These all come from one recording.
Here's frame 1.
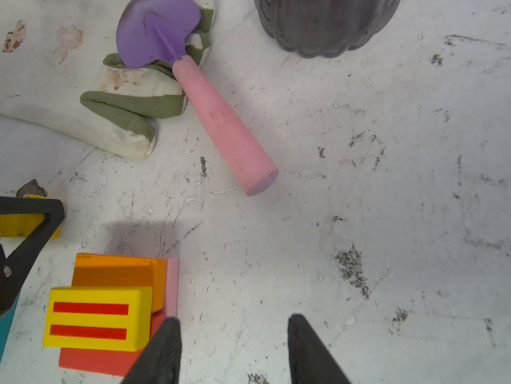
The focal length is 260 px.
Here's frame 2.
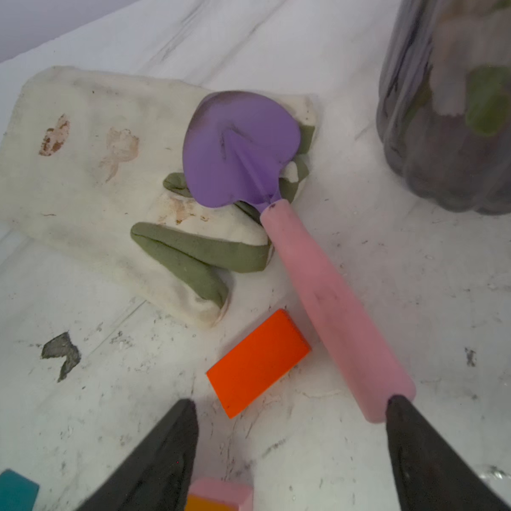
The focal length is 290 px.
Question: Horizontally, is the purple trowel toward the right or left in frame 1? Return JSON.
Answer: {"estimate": "left"}

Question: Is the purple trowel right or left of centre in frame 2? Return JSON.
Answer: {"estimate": "right"}

